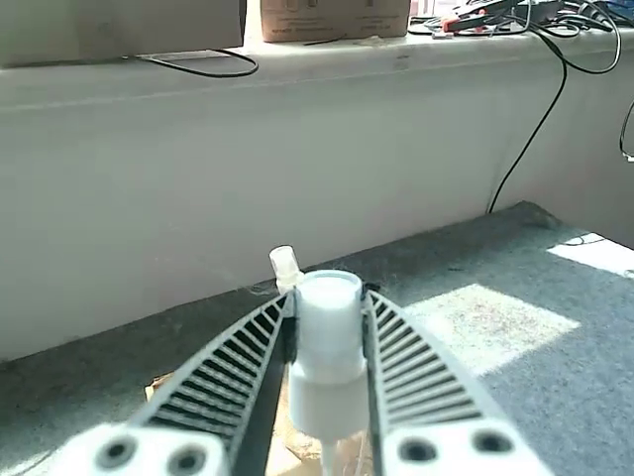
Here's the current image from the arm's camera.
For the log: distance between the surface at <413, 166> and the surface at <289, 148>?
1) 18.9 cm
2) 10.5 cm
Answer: 1
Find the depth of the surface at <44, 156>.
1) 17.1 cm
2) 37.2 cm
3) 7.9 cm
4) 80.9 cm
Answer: 2
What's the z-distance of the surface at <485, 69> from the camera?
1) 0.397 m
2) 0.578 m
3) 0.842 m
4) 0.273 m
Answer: 2
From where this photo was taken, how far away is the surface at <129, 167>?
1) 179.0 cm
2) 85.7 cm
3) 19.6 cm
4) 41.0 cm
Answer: 4
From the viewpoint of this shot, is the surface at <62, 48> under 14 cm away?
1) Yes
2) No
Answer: 2
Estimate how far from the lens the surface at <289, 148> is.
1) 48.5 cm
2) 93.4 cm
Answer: 1
